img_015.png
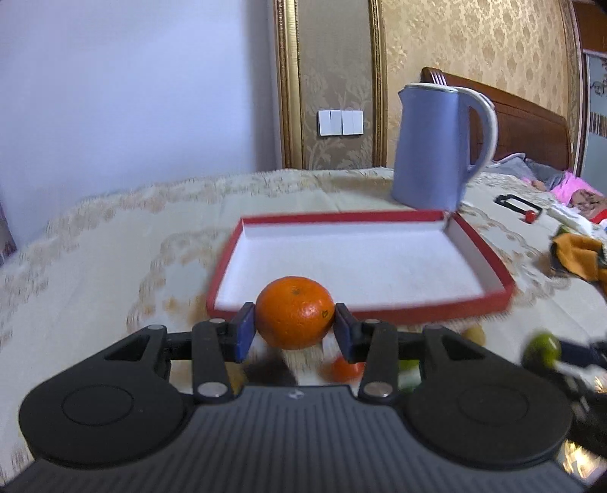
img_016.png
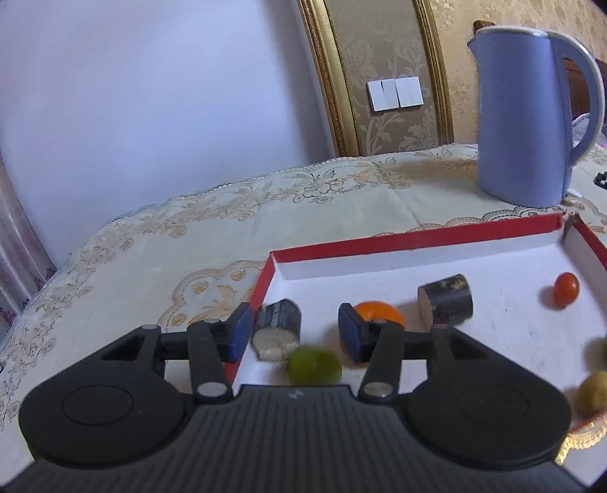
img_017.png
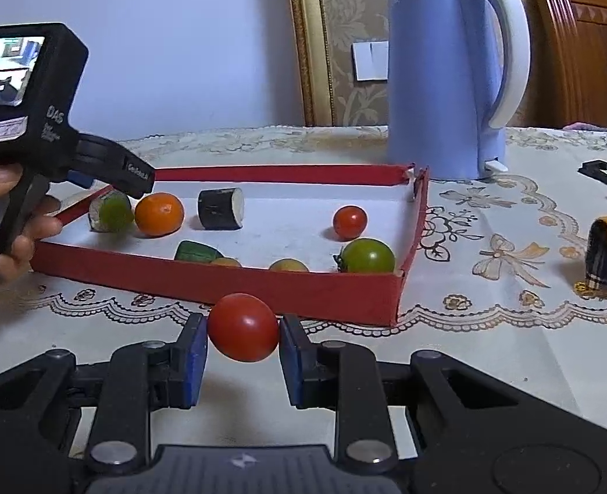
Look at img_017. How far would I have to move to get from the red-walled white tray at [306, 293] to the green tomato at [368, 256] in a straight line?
4.7 cm
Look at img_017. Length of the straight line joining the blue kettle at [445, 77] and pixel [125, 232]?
36.6 cm
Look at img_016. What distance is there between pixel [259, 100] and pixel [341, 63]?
26.5 cm
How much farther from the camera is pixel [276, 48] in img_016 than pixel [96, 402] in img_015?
64.8 cm
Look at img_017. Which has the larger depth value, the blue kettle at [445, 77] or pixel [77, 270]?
the blue kettle at [445, 77]
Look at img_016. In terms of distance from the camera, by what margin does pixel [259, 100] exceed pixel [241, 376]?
58.8 cm
